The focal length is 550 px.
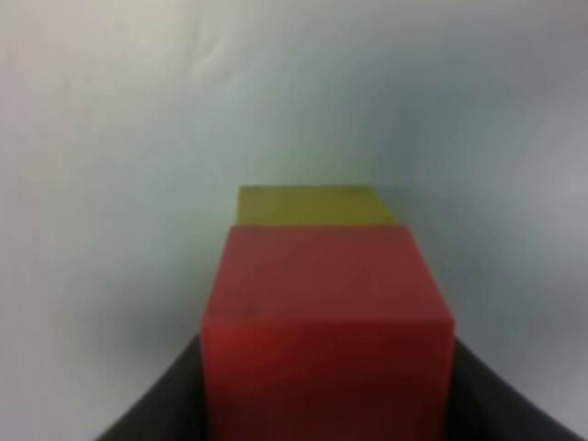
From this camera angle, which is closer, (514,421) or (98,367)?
(514,421)

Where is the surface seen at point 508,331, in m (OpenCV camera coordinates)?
(0.072, 0.036, 0.186)

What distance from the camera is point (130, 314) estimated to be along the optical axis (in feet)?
0.564

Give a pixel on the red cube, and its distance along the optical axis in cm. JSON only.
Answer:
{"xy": [326, 322], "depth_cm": 10.3}

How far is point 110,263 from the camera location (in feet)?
0.547

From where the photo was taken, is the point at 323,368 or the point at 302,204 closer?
the point at 323,368

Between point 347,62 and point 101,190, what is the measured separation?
0.079 metres

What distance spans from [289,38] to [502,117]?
0.067 metres

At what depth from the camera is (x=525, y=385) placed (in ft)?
0.298

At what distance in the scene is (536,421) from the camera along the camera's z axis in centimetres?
8.3

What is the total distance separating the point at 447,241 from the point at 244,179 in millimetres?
67

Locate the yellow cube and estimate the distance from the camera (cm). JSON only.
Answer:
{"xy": [312, 205], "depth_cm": 15.4}

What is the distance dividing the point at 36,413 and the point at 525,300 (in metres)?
0.162

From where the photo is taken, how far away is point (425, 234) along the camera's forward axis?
6.84 inches

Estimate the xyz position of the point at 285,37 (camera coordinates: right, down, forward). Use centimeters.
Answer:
(-0.2, -5.2, 15.3)

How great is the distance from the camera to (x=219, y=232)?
0.550 ft

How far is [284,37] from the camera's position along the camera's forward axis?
0.503 feet

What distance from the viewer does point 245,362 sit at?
104 millimetres
